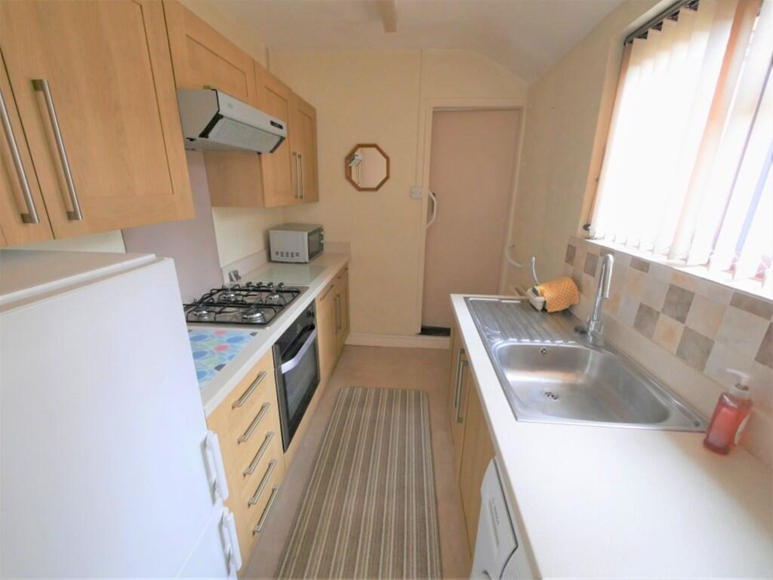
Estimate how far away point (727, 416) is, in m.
0.679
